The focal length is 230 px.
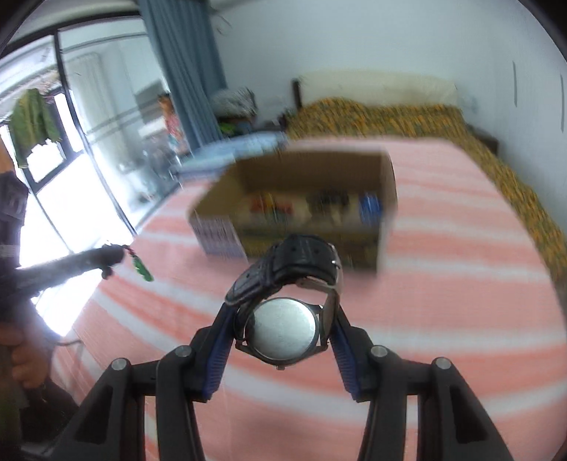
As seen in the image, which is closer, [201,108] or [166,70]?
[166,70]

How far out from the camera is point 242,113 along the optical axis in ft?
7.126

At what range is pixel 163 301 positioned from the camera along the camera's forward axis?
0.989ft

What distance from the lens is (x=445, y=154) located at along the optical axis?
51.5 centimetres

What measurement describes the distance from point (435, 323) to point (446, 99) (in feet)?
7.958

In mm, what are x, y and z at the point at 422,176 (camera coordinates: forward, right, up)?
(432, 311, 126)

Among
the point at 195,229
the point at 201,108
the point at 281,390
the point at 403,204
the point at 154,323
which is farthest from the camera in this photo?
the point at 201,108

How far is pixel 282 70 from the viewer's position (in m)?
2.014

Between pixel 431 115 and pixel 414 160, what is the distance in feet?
5.712

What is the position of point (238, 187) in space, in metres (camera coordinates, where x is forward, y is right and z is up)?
(0.458, -0.093, 0.090)

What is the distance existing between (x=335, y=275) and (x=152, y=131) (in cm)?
290.6

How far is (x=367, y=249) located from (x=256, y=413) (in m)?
0.215

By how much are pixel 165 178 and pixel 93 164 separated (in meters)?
1.292

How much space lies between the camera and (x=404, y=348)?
0.612ft

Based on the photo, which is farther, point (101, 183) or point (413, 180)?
point (101, 183)

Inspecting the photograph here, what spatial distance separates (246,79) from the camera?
7.157 feet

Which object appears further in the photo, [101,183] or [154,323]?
[101,183]

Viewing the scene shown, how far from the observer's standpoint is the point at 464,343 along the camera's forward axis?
0.164 metres

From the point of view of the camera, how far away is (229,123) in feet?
7.165

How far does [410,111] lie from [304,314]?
2.279 m

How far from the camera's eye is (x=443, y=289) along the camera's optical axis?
0.733 feet

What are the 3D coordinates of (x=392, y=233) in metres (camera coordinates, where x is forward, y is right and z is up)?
(0.318, 0.166, -0.002)

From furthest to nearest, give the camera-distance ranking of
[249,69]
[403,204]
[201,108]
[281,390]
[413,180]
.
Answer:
[249,69] → [201,108] → [413,180] → [403,204] → [281,390]
